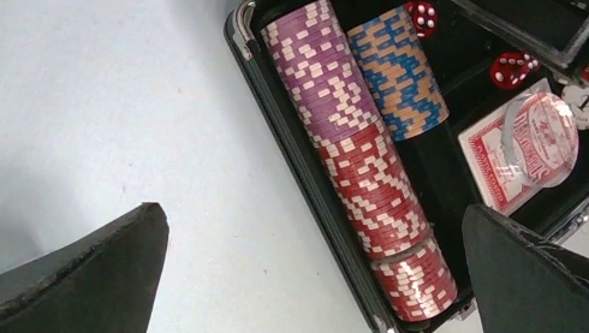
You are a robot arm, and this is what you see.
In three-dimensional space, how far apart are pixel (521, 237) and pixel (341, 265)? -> 0.187 meters
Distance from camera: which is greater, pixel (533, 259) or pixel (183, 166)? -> pixel (183, 166)
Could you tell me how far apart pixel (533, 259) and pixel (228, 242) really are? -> 0.200 meters
